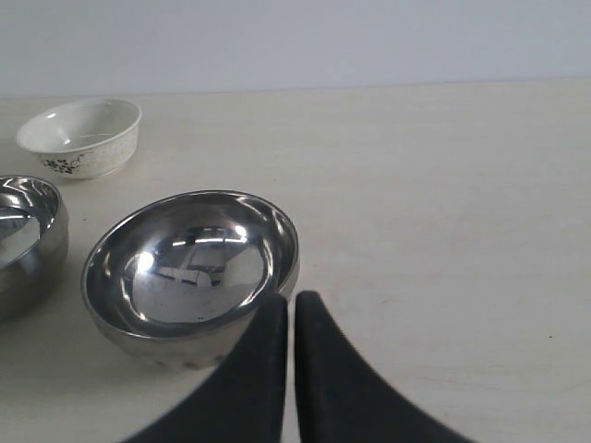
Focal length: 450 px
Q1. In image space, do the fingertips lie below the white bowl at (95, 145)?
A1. yes

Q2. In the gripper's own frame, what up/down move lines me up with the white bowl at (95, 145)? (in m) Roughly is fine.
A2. 0.03 metres down

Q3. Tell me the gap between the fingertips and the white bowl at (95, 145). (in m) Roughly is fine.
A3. about 0.40 metres

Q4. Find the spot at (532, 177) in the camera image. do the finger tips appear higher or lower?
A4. lower

